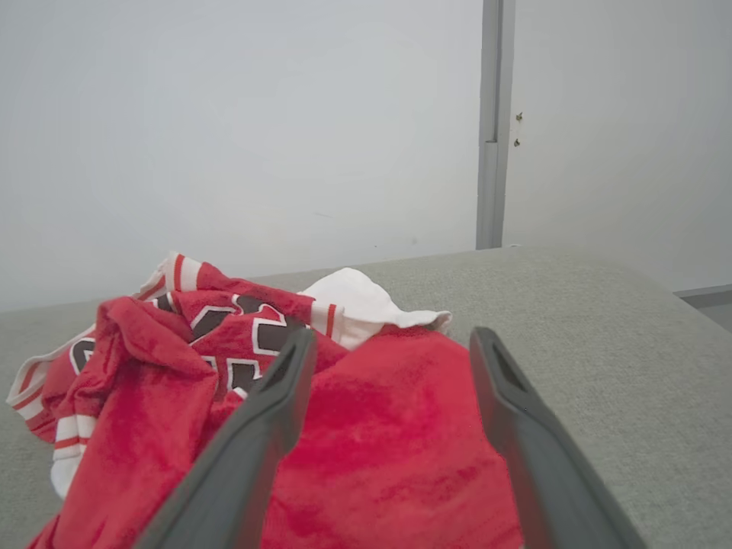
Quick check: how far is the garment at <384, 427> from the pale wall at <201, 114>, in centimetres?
~48.4 cm
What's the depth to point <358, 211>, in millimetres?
~583 mm
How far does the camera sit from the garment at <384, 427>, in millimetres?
~205 mm
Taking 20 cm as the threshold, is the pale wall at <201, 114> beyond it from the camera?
Yes
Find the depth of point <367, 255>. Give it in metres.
~0.616 m
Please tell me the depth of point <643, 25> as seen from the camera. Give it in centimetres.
~54.4 cm
